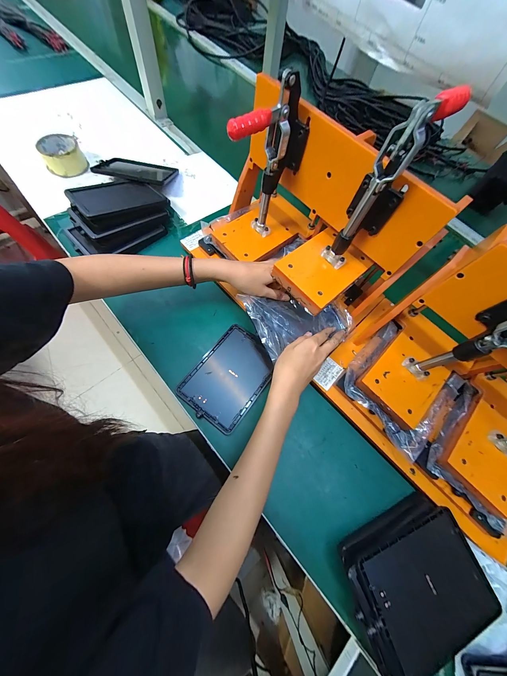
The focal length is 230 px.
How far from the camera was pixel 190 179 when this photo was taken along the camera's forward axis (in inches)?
23.46

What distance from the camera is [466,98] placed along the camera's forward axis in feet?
0.741

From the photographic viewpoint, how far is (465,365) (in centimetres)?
39.5

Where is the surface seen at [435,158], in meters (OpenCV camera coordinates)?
(0.593, -0.584, 0.735)

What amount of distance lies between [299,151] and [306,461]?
0.478 meters

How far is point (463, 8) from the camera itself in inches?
8.60

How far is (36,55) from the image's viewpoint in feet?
2.463

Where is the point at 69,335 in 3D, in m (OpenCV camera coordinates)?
(-0.910, -0.015, 1.121)

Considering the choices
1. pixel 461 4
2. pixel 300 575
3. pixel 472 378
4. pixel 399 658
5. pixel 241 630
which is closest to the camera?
pixel 461 4

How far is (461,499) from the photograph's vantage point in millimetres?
342

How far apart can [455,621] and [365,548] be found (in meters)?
0.123

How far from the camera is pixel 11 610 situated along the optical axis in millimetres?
162

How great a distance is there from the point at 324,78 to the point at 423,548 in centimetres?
141.2

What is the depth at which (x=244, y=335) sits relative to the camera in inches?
16.94

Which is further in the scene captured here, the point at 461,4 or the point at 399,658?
the point at 399,658

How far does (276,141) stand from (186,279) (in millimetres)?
245

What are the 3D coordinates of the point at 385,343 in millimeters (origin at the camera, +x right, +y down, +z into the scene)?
(241, 11, 413)

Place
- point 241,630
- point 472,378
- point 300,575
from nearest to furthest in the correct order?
point 472,378 → point 241,630 → point 300,575

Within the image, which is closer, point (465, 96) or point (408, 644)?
point (465, 96)

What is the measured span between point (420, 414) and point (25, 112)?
1236 mm

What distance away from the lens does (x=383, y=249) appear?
1.099 ft

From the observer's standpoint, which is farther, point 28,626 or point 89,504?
point 89,504

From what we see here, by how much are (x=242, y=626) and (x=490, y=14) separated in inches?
38.70
